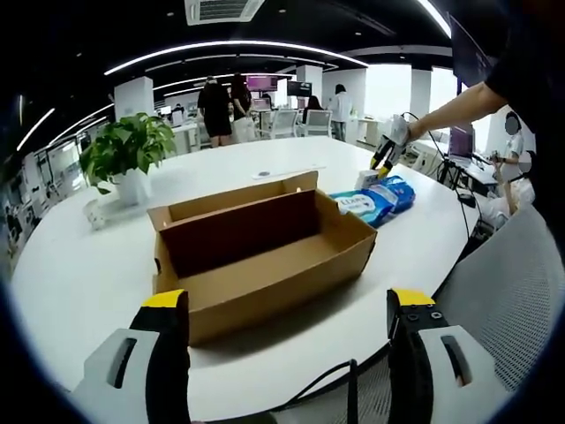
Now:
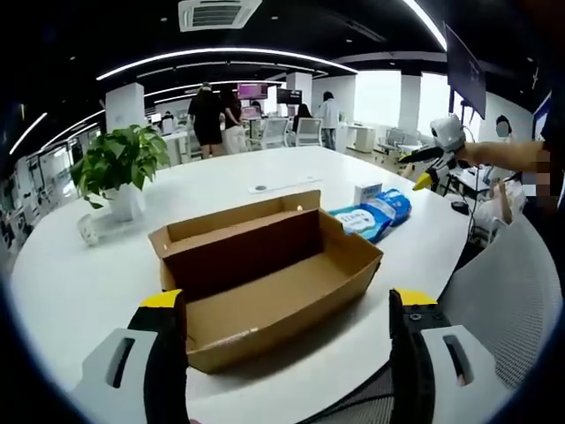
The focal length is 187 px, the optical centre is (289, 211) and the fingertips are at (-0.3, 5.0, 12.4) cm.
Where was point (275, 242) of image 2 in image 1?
[271, 220]
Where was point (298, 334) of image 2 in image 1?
[290, 309]
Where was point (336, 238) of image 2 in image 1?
[333, 219]
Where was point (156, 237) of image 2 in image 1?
[156, 213]
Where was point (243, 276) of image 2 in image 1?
[239, 252]
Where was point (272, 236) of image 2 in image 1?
[268, 214]
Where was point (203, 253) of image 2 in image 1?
[200, 228]
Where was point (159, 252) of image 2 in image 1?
[157, 226]
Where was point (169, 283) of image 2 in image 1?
[164, 255]
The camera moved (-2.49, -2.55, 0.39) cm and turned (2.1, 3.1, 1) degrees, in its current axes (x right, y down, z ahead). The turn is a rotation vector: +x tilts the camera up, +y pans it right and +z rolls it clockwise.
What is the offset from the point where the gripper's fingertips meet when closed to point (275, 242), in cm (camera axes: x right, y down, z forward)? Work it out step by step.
Same point in image 1: (271, 220)
Lens distortion: small
Without the rotation = (271, 220) rotated by (-2.1, -3.1, -1) degrees = (261, 227)
Shift in y = 227 − 242 = -15 px
Pixels from centre = 227 − 211 = 16 px
Depth = (focal length × move down − pixels from centre × move ahead) / shift = (187 × (-2.55) − 16 × 0.39) / (-15) = (-476.85 − 6.24) / (-15) = -483.09 / (-15) = 32.2 cm
Right of the camera ≈ -2.3 cm
Down from the camera ≈ 5.5 cm
From the fingertips = (right, down, depth) − fingertips = (-2.3, 5.5, 32.2) − (-0.3, 5.0, 12.4) = (-2.0, 0.5, 19.8) cm
If I closed now, would that point be between the fingertips? no
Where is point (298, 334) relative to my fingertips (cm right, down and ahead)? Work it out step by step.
Same point in image 1: (290, 309)
Lens distortion: too large to triangulate
Depth by eye ≈ 21.2 cm
Right of the camera ≈ 1.3 cm
Down from the camera ≈ 16.6 cm
From the fingertips = (right, down, depth) − fingertips = (1.3, 16.6, 21.2) − (-0.3, 5.0, 12.4) = (1.6, 11.6, 8.8) cm
If I closed now, would that point be between the fingertips? no
